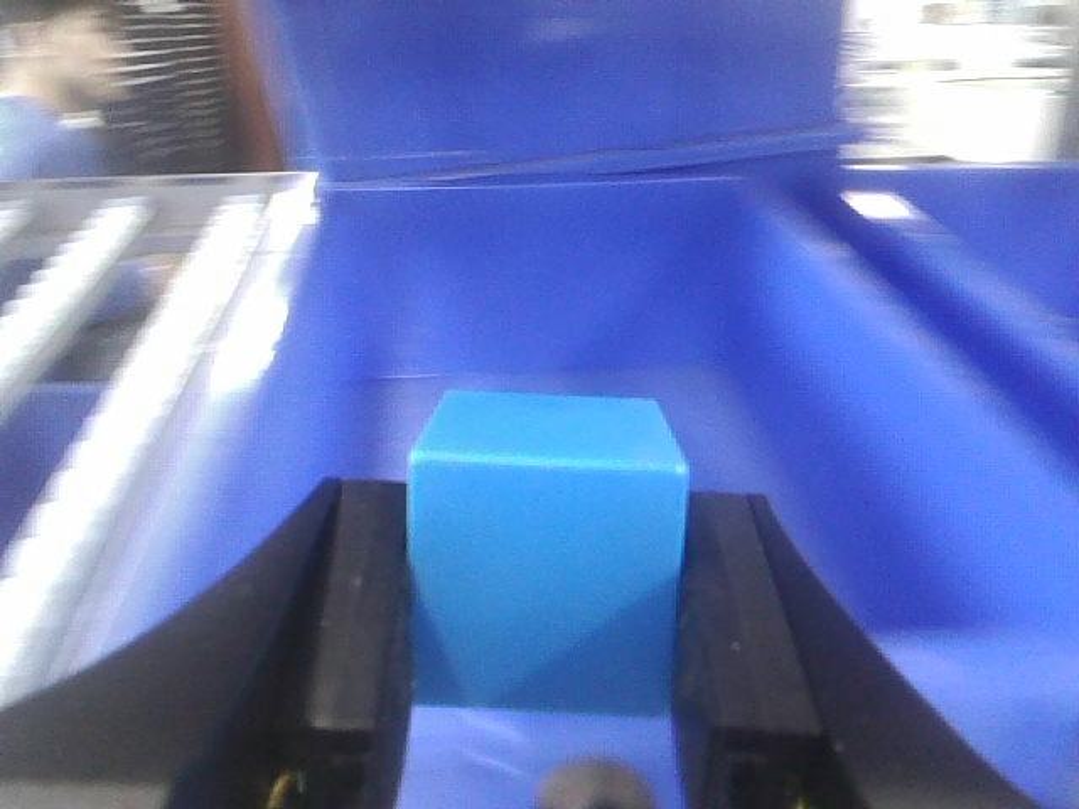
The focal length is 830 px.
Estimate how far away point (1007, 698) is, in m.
0.215
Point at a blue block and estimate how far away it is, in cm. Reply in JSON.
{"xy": [548, 498], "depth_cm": 10.5}
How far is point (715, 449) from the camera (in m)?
0.606
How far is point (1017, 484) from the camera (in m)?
0.348
